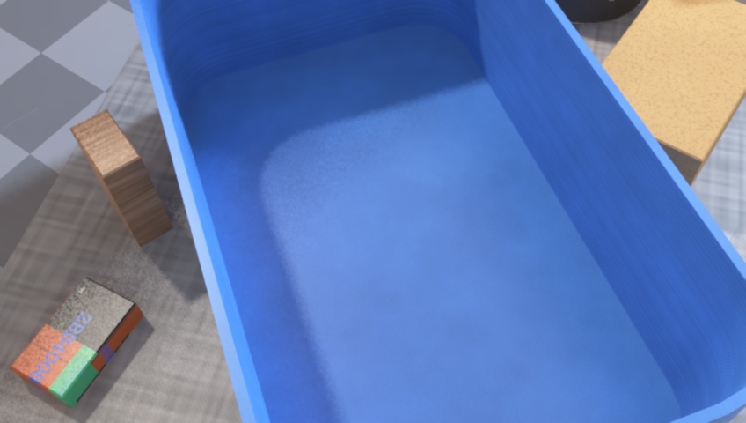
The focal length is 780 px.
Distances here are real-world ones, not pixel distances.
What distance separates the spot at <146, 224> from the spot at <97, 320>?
55 millimeters
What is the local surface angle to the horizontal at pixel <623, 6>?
90 degrees
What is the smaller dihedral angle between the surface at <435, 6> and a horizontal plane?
90 degrees
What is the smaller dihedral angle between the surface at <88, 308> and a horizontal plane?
0 degrees
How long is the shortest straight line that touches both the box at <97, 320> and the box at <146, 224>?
31 millimeters
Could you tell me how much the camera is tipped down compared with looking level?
56 degrees
